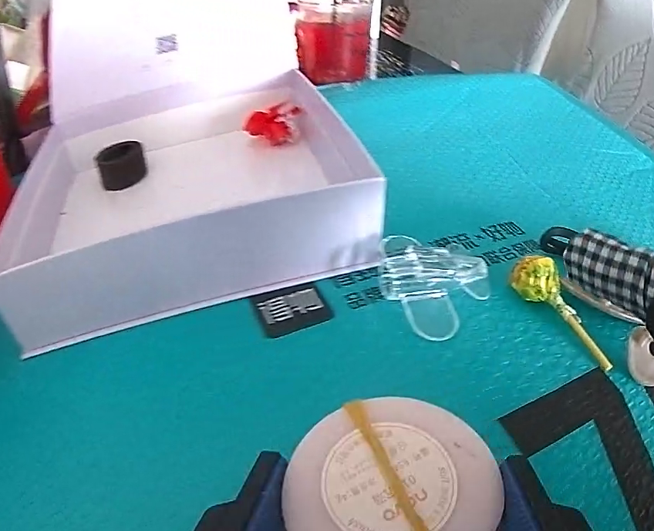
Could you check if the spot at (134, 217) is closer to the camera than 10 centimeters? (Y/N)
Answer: N.
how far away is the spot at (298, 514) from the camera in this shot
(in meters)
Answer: 0.101
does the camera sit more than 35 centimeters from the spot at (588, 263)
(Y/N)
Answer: N.
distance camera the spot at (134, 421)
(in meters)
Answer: 0.199
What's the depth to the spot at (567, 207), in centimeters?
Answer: 32.1
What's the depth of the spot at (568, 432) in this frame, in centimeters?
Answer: 18.2
